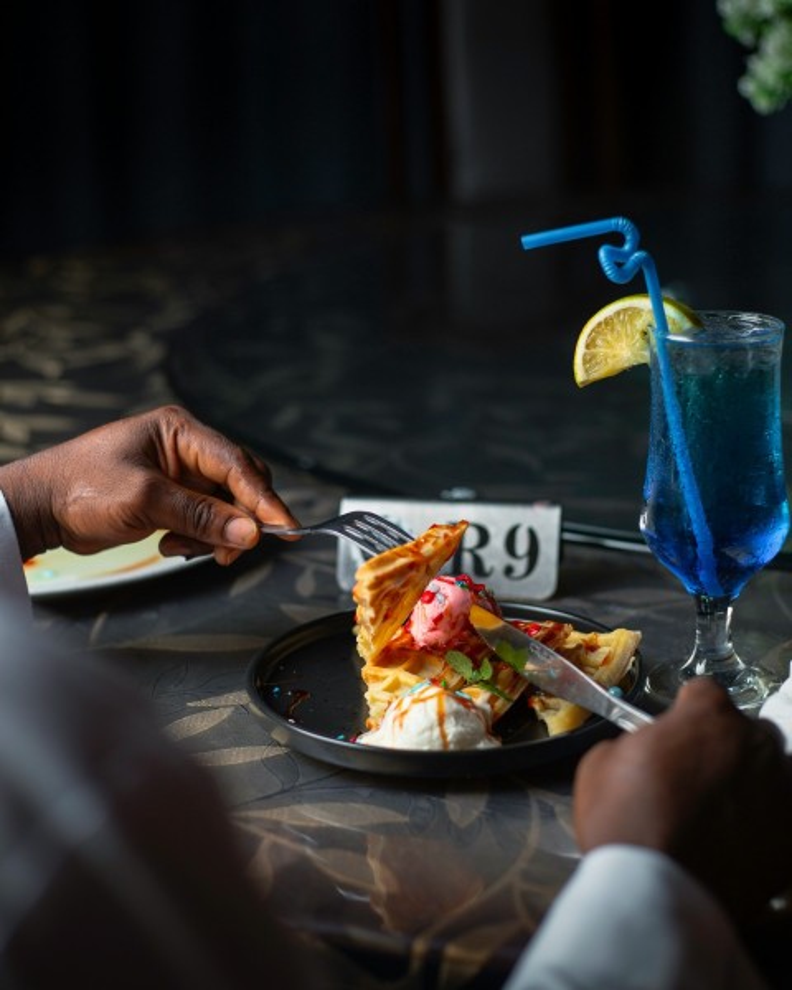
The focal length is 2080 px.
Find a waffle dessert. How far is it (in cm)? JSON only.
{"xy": [447, 641], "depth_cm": 108.8}
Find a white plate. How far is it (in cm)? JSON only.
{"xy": [99, 568], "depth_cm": 136.1}
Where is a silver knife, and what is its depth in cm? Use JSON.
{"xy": [556, 672], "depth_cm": 104.4}
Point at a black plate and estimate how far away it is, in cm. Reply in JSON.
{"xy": [337, 705], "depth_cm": 111.3}
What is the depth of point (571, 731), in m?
1.028
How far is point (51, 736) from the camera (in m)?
0.741
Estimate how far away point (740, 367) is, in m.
1.074
